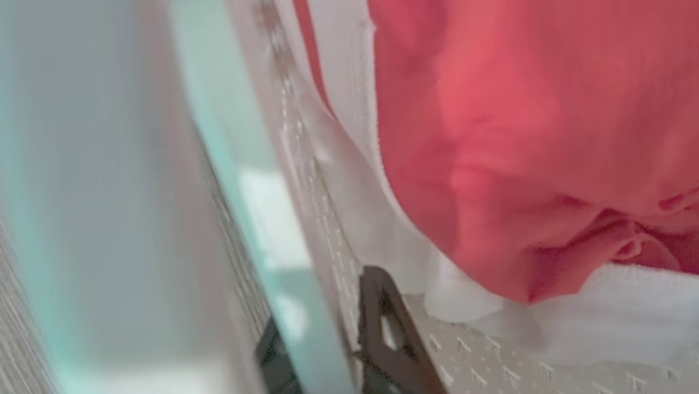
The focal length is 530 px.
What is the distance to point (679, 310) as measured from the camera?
203 millimetres

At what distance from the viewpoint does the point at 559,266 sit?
19.4 cm

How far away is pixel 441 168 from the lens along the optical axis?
0.167m

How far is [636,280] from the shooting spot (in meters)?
0.199

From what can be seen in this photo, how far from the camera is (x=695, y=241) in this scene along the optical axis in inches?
8.10

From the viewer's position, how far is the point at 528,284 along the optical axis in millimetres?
191

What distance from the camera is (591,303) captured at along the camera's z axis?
0.671 feet

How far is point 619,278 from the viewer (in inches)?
7.80
